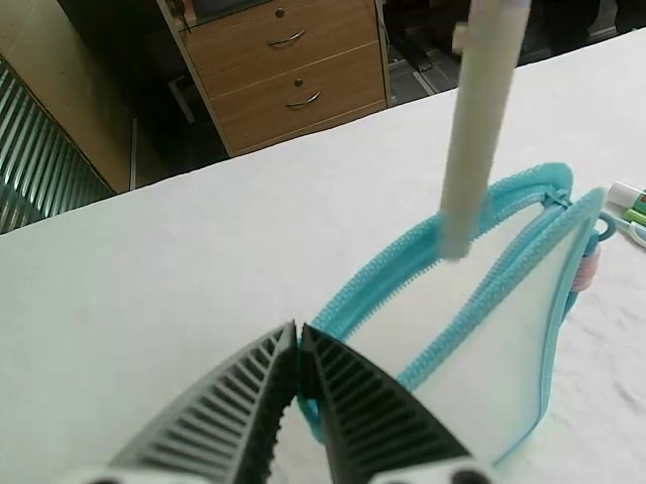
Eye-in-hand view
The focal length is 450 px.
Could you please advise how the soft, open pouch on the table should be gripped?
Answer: Pinch its thick edge gently and lift slowly, so the soft material isn't pulled or torn.
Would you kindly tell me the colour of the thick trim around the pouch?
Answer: Light blue or turquoise
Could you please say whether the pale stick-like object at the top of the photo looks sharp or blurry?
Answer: It looks blurry
what depth is the wooden drawer cabinet located at column 289, row 77 at
Report lengths in centimetres.
Answer: About 159.7 cm.
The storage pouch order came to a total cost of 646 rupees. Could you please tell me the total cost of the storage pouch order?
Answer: 646 rupees
